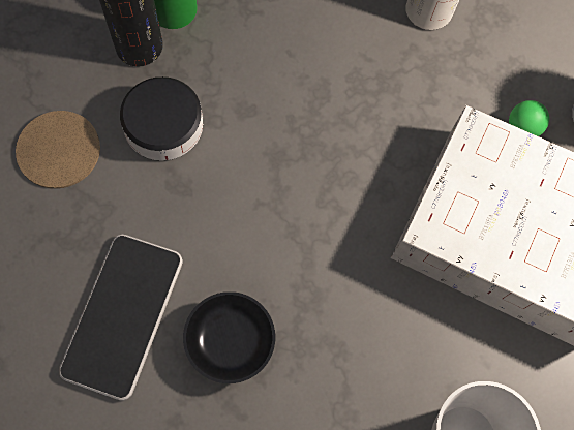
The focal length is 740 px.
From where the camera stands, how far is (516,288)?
693 millimetres

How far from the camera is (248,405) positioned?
0.708 metres

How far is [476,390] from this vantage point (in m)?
0.662

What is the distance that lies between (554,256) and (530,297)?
0.047 meters

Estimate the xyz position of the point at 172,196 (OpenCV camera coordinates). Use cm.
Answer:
(-12.0, -1.9, 77.3)

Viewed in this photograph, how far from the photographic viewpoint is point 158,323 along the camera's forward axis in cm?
72.3

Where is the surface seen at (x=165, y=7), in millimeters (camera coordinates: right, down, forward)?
(-131, -223, 800)

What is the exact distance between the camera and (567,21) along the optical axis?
863 mm

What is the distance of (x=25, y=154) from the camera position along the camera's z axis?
0.777 metres

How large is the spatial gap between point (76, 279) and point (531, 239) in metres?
0.445

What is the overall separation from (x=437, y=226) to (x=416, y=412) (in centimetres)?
17.9

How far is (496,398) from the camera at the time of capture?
0.670 meters

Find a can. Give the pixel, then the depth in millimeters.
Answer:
(130, 16), 727 millimeters

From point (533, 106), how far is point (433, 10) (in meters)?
0.148

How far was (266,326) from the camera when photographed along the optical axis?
0.717m
